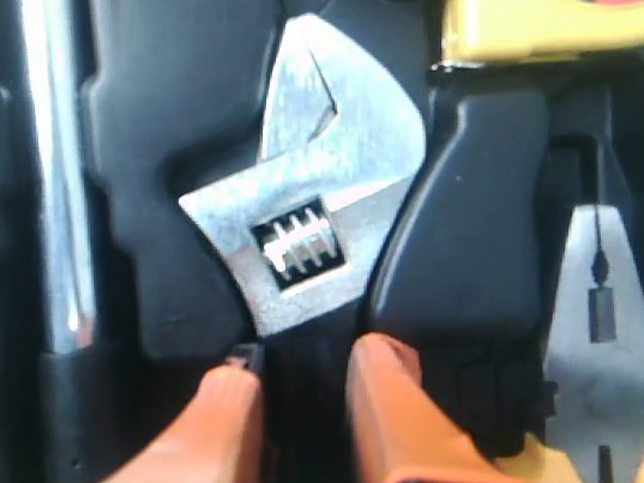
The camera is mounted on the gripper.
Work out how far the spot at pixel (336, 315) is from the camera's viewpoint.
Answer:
11.2 cm.
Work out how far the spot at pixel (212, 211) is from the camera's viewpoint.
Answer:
10.8 cm.
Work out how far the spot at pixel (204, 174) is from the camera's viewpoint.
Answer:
11.0 cm.
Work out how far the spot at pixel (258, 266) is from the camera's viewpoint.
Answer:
11.0 cm.
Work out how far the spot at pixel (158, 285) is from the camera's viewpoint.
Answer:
10.9 cm.
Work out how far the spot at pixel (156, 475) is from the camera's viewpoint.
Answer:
7.1 cm.
